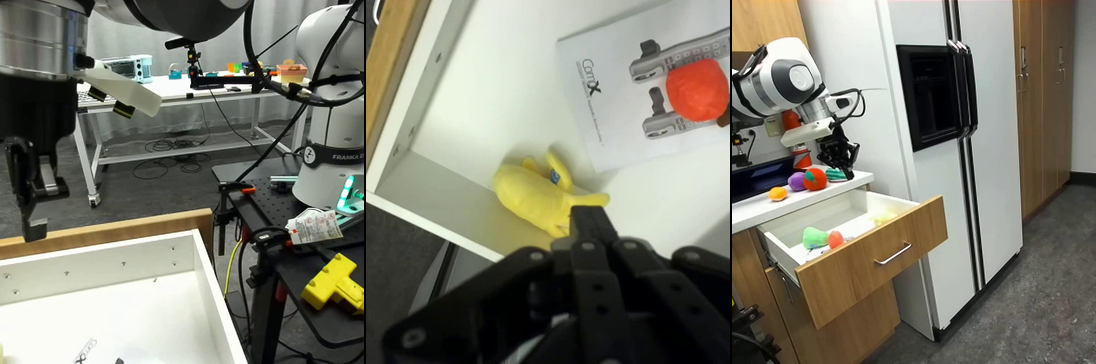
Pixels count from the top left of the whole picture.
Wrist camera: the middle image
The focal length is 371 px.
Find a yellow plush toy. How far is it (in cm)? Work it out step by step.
Location: (530, 194)
Endpoints: (525, 220), (566, 169)
Size in the image = √((566 − 525)² + (220 − 169)²) = 65 px
Real size ≈ 7.0 cm
Depth = focal length × real size ÷ size in the image = 371 × 7.0 ÷ 65 = 40.0 cm
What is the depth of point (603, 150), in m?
0.399
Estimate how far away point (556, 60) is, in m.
0.356
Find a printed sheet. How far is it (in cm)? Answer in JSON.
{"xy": [596, 120], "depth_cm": 38.2}
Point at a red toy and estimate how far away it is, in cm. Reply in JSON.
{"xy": [697, 90], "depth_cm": 32.0}
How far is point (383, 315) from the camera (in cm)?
186.4
